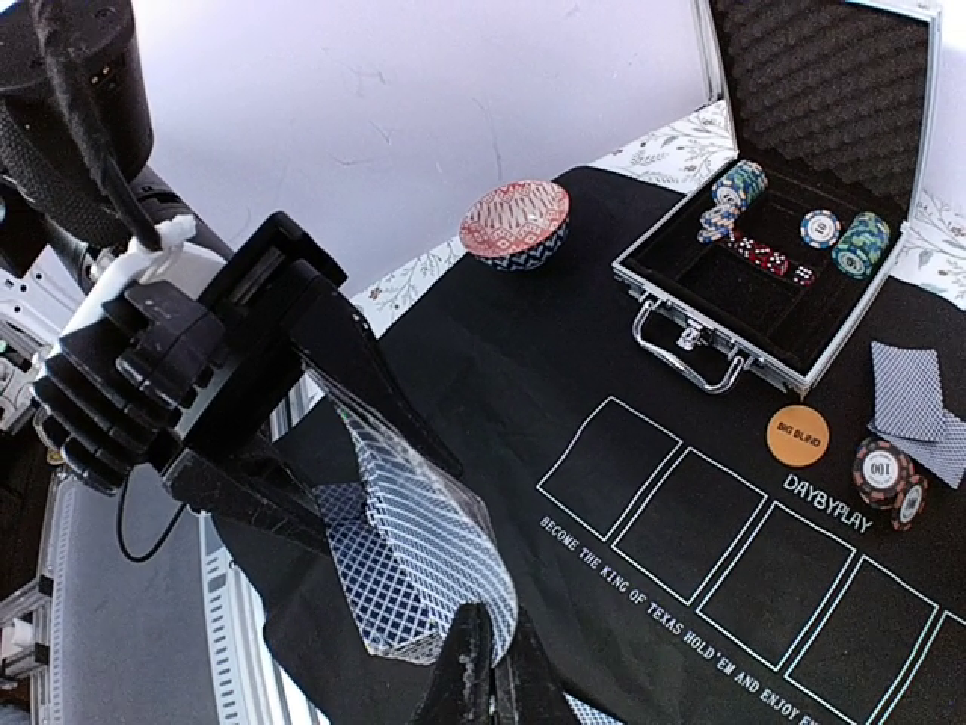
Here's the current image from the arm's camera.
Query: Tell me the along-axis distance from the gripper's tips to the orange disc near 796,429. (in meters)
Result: 0.211
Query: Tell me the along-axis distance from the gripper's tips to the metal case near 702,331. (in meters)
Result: 0.290
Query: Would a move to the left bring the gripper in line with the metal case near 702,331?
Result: No
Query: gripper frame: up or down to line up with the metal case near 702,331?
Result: down
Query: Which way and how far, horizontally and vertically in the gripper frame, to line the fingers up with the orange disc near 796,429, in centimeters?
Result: 22.7 right and 9.8 down
